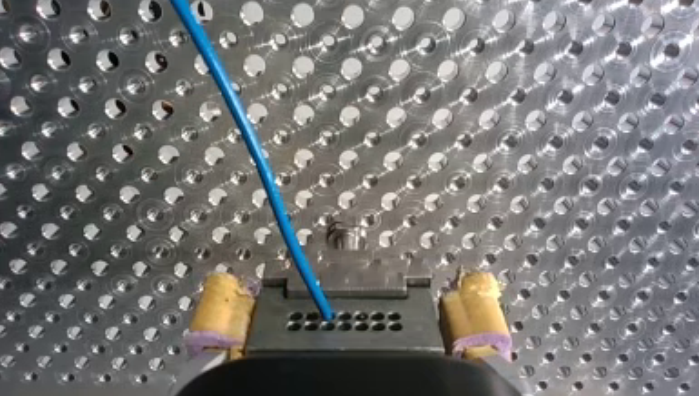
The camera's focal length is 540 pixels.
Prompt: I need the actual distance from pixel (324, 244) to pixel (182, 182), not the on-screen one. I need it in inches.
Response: 2.8 in

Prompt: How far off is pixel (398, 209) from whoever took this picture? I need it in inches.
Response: 10.0 in

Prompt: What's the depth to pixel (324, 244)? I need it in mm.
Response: 262 mm

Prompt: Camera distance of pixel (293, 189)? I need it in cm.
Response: 24.9 cm

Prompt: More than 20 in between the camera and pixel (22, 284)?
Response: no

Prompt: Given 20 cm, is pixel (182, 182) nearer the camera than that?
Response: no

